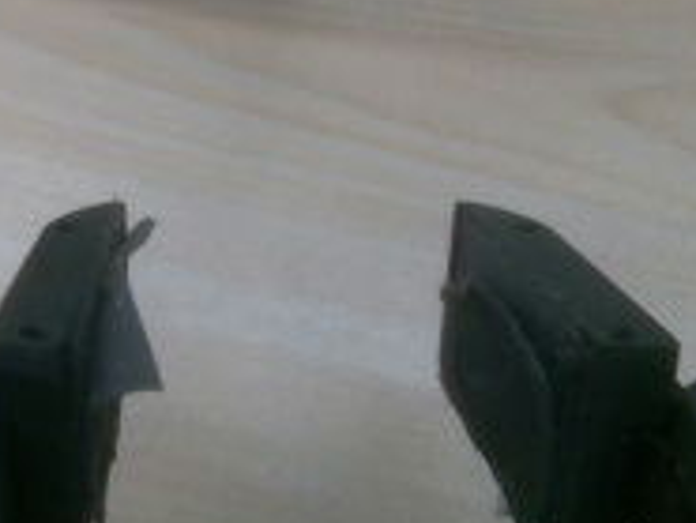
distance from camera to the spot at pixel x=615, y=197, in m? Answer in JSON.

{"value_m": 0.155}

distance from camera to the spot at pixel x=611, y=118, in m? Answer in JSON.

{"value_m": 0.160}

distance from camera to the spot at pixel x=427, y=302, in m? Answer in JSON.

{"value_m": 0.147}

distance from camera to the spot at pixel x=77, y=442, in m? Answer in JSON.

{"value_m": 0.069}

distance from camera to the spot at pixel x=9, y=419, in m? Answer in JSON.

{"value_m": 0.067}

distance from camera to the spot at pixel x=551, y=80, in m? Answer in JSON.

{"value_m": 0.162}

